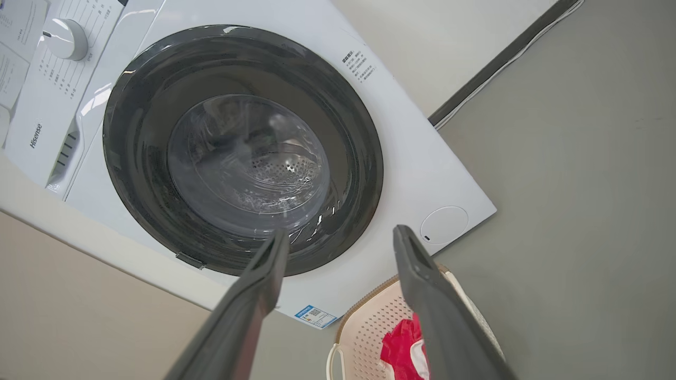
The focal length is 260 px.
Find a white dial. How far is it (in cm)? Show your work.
Position in the image: (66, 38)
Endpoints: (62, 59), (69, 19)
Size in pixels = sqrt((69 - 62)^2 + (59 - 19)^2) = 41 px
True size ≈ 5.6 cm
Depth = focal length * true size / size in pixels = 260 * 5.6 / 41 = 35.5 cm
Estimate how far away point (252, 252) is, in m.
0.568
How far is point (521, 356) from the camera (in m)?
0.408
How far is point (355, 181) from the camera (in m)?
0.477
